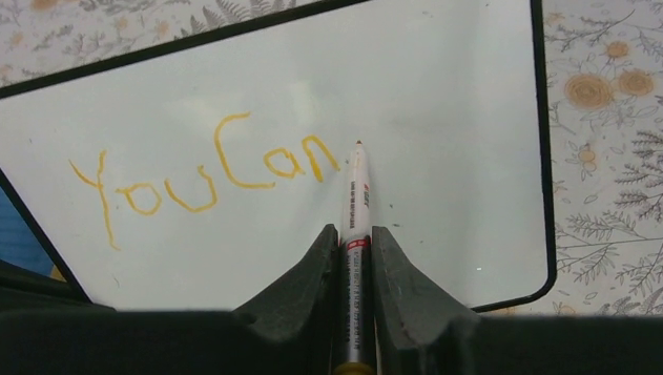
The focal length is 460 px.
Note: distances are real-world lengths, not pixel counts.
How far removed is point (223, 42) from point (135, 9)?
402mm

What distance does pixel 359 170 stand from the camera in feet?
0.624

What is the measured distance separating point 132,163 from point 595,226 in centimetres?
32.0

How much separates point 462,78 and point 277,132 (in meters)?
0.100

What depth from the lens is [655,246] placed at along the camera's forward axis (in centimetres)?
31.5

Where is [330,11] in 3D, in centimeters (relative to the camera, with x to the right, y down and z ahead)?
(0.0, -8.4, 21.6)

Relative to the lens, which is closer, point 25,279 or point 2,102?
point 2,102

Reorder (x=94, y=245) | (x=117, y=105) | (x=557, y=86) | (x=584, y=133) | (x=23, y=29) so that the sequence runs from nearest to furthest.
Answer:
1. (x=117, y=105)
2. (x=94, y=245)
3. (x=584, y=133)
4. (x=557, y=86)
5. (x=23, y=29)

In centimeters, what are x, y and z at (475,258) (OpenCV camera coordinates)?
(9.1, 4.5, 28.2)

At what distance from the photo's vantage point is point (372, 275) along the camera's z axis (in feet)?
0.400

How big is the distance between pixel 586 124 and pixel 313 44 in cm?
26.8

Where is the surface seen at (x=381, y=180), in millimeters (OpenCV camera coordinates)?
(29, -4, 255)

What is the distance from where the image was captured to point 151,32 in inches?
20.82

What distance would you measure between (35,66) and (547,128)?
22.15 inches

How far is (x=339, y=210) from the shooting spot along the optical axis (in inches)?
10.43

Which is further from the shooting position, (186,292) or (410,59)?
(186,292)

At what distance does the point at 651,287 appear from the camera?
0.999ft

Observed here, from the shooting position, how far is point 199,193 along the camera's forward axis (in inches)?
10.32

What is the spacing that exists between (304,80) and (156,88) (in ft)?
0.248

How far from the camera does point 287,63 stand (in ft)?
0.746

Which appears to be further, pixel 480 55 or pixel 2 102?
pixel 2 102

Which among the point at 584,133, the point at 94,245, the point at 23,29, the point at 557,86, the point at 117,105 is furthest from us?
the point at 23,29

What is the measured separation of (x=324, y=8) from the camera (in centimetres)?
21.7
